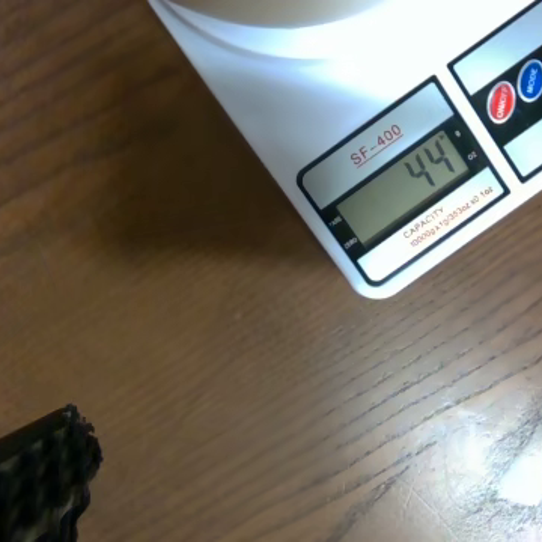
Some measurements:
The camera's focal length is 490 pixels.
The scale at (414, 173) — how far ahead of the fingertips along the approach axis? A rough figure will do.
Roughly 12 centimeters ahead of the tips.
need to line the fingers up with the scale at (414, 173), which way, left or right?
Right, as far as I can tell.
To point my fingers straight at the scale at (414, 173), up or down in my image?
Shift up.
